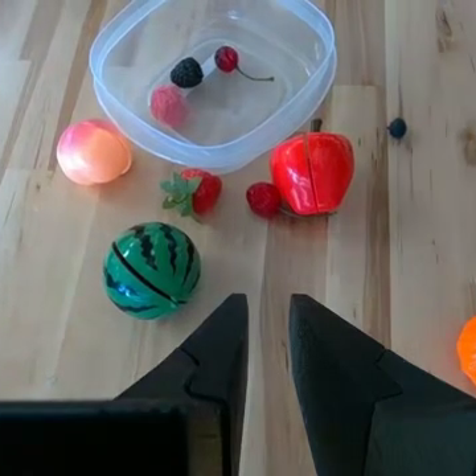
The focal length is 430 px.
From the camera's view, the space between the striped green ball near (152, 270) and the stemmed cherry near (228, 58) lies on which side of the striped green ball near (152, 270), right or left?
right
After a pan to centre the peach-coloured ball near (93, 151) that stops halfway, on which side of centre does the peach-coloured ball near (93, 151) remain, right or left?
left
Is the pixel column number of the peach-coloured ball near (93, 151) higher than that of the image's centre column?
no
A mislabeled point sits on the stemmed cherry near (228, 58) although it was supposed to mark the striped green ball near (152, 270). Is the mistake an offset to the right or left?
right
